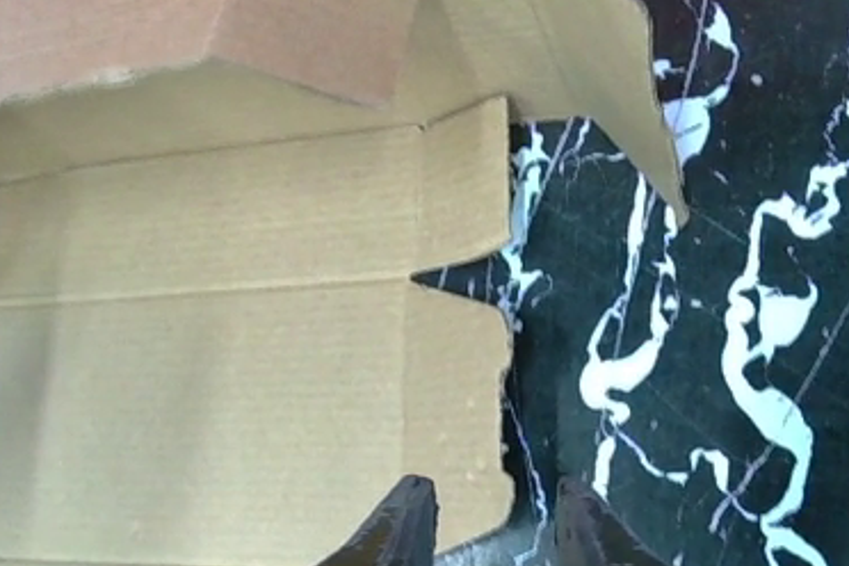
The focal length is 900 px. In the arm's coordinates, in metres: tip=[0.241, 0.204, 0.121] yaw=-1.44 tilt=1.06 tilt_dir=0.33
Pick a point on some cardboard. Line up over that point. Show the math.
Cardboard: at (188, 147)
Spot straight below the gripper: (635, 515)
Error right in the picture: about -0.148 m
Error up in the picture: about 0.126 m
Picture right, in the arm's axes = (cos(yaw), sin(yaw)) = (cos(-1.44), sin(-1.44)) = (0.130, -0.991)
Picture up, in the arm's axes = (-sin(yaw), cos(yaw)) = (0.991, 0.130)
Move = error right * picture right + error up * picture up = -0.148 * (0.130, -0.991) + 0.126 * (0.991, 0.130) = (0.106, 0.163) m
New position = tip + move = (0.241, 0.204) + (0.106, 0.163) = (0.347, 0.367) m
Distance to move = sqrt(0.106^2 + 0.163^2) = 0.194 m
Lined up to begin with (within 0.02 m)? 0.194 >= 0.02, so no
